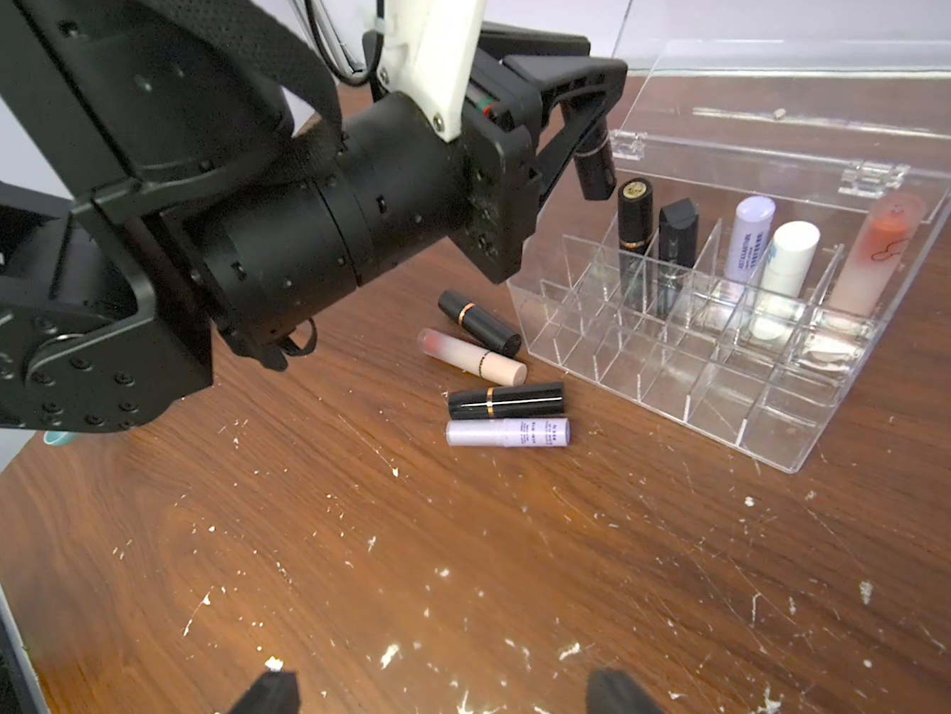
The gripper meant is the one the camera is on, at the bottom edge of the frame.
Question: How far in front of the end effector tip, along its axis, is the organizer near (697, 420)?
Answer: 198 millimetres

Question: How far in front of the end effector tip, along its axis, is the black lipstick near (594, 175)?
Answer: 241 millimetres

Question: Does the black lipstick near (594, 175) lie on the left-hand or right-hand side of the gripper?
Answer: Right

Question: Do I correct left or right to get aligned with the organizer near (697, 420)?
Answer: Right

